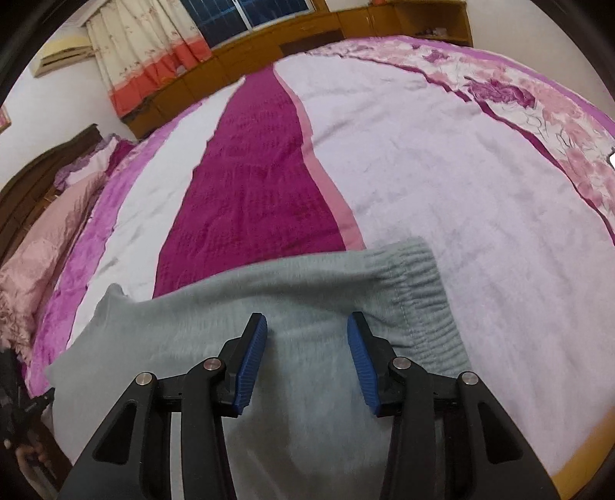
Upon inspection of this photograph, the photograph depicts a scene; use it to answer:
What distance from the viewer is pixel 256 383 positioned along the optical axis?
0.11m

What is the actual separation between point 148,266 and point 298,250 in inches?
7.21

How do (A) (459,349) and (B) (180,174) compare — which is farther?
(B) (180,174)

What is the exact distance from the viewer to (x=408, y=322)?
3.69 inches

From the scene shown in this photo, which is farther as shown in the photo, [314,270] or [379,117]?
[379,117]

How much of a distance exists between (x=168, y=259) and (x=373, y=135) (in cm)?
23.0

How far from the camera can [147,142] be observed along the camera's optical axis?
3.288ft

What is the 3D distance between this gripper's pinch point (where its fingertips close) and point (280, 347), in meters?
0.02

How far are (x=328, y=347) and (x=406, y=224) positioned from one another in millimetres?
83

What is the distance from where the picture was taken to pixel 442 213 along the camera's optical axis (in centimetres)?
12.5

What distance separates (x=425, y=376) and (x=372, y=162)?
161 mm

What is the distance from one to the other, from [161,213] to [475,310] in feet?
1.17

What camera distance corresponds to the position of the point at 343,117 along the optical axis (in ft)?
0.78

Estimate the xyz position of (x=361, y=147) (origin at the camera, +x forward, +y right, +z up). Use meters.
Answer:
(0.192, 0.048, 0.099)

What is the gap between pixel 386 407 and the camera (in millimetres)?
60

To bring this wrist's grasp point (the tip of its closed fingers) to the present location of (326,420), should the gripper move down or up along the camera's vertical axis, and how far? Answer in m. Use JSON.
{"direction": "down", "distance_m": 0.039}

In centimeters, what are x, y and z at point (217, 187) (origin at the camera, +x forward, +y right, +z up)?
(25.0, -10.3, 8.2)

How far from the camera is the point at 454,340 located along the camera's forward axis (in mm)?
84

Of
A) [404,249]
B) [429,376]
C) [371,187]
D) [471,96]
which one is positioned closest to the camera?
[429,376]

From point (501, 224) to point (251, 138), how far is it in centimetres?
31.1

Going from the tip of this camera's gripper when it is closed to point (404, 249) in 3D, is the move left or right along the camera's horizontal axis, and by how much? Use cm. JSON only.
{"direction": "right", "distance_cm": 4.2}

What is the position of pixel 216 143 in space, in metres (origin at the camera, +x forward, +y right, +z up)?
(0.352, -0.158, 0.199)

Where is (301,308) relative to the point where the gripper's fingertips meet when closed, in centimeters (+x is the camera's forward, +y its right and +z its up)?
(-0.9, -0.4, 1.1)

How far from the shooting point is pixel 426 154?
0.516 feet

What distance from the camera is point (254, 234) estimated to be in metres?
0.18

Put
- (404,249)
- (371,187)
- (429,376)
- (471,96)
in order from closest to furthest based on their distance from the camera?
(429,376) < (404,249) < (371,187) < (471,96)
